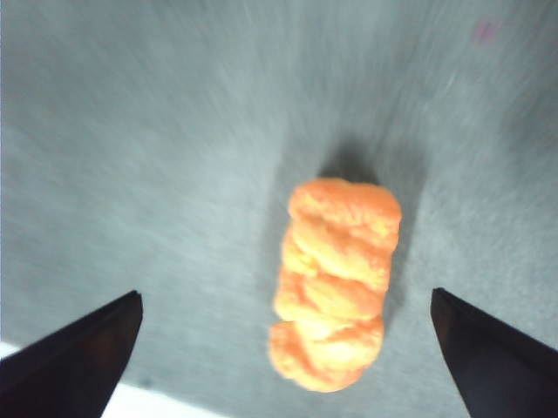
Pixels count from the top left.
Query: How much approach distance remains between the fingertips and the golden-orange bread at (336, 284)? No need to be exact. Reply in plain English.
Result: The axial distance from the jaws to the golden-orange bread at (336, 284) is 2 inches.
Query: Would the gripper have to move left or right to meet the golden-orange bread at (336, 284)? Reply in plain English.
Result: From the hand's current position, the golden-orange bread at (336, 284) is to the right.
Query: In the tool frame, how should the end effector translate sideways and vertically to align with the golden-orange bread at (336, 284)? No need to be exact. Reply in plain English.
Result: The alignment correction needed for the golden-orange bread at (336, 284) in the gripper's own frame is 1 inch right and 1 inch down.
